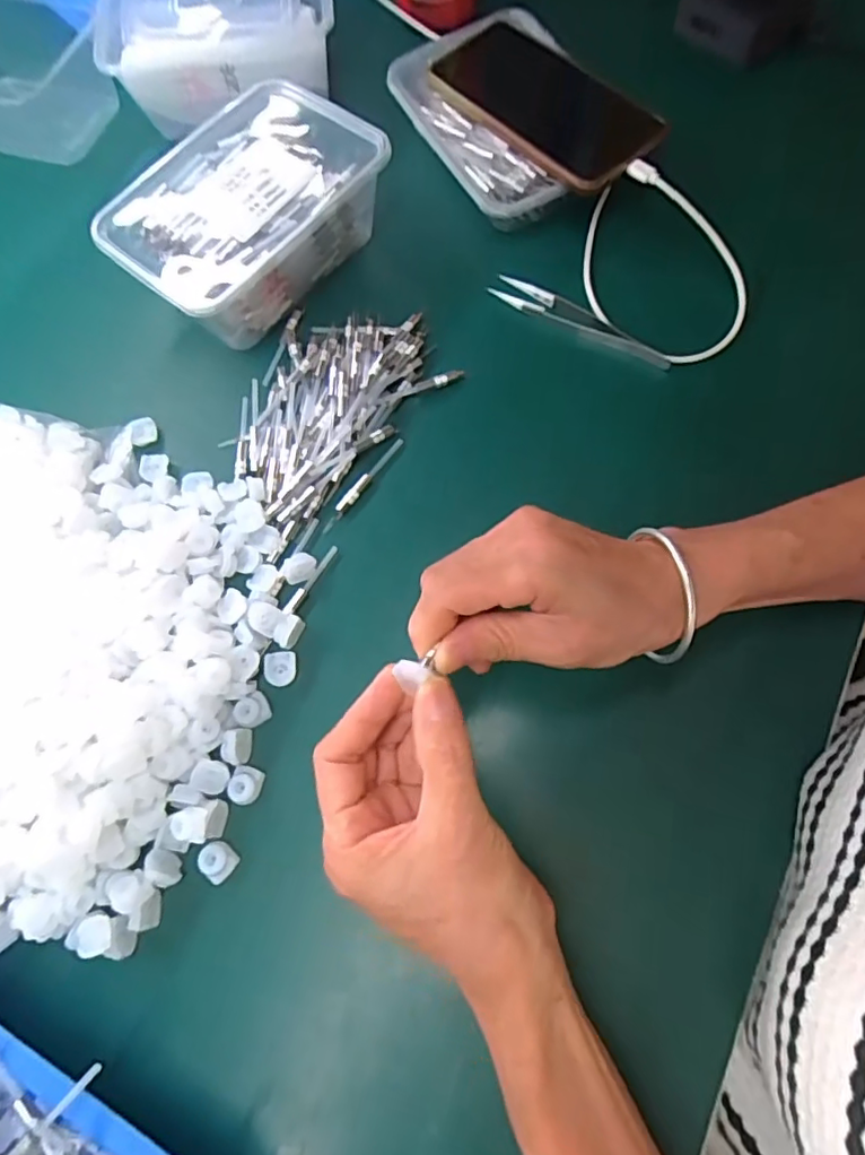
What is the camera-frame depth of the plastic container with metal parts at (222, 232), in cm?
42.1
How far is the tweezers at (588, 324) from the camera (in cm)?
40.8
